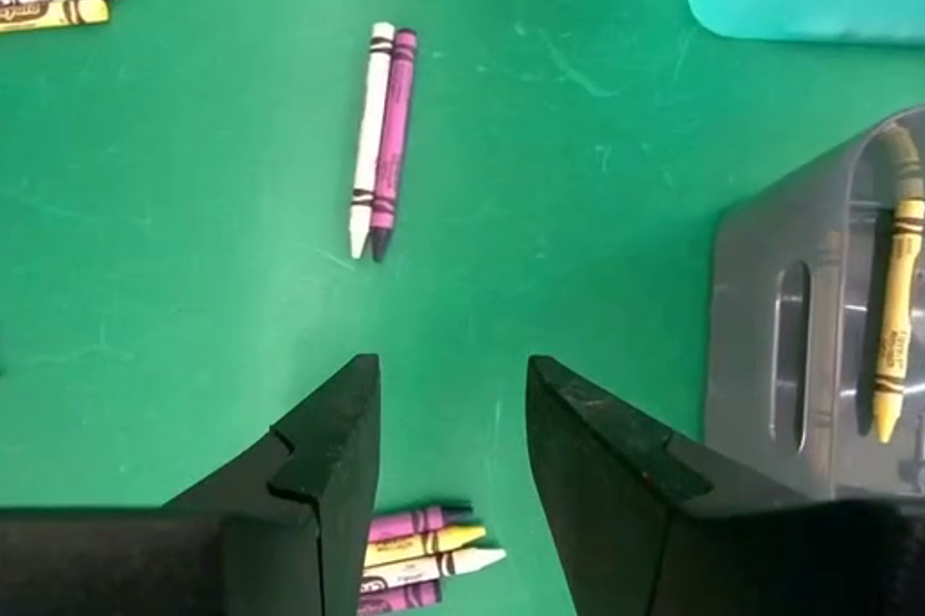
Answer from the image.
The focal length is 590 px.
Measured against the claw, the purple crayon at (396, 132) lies left.
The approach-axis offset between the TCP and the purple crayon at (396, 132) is 139 millimetres.
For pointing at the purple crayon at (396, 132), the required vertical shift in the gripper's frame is up.
